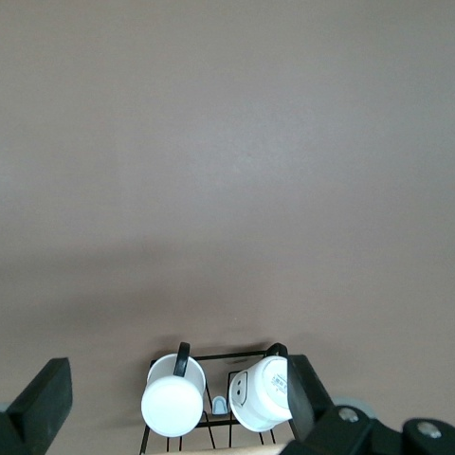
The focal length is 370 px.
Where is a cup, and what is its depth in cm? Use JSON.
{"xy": [173, 395], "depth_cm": 50.7}
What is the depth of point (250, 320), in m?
0.651
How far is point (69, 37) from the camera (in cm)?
59.2
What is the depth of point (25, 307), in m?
0.642
